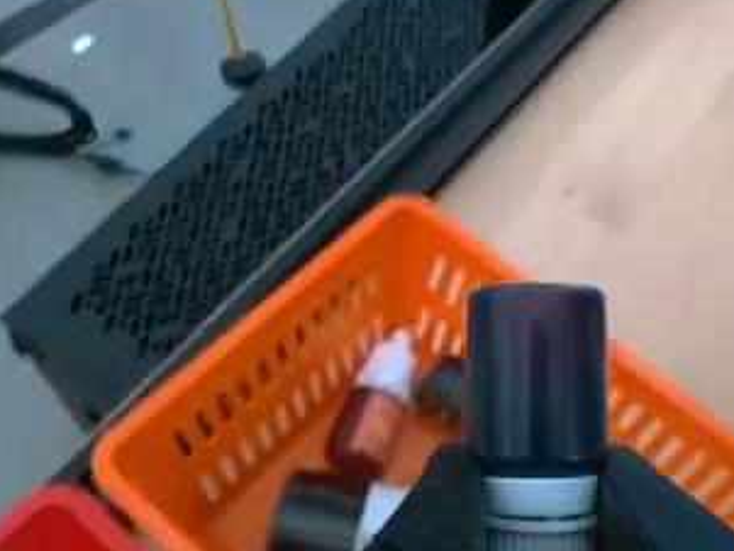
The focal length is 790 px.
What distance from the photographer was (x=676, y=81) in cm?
34.2

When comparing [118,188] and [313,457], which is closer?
[313,457]

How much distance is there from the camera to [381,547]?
2.91 inches

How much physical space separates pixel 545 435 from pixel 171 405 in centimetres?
12.2

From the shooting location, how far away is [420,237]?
0.748ft

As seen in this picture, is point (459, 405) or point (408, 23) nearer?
point (459, 405)

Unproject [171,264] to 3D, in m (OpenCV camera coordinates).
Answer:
(-0.142, -0.007, 0.610)

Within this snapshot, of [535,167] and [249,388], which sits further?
[535,167]

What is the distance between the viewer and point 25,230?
4.252 feet

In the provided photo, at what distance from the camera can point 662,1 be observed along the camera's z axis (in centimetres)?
37.2

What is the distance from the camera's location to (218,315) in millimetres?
249

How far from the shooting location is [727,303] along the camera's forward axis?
10.92 inches

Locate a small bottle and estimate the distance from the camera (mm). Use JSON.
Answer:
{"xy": [537, 418], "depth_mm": 92}

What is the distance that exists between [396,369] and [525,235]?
8.5 centimetres

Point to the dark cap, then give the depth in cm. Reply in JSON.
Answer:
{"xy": [537, 366], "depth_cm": 9.3}

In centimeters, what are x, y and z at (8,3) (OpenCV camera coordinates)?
(-64.5, -49.1, 156.8)

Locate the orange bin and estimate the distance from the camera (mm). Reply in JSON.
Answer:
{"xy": [410, 379], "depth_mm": 245}

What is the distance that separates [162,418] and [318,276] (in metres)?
0.053

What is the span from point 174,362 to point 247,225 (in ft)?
1.308

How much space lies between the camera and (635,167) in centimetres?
31.3
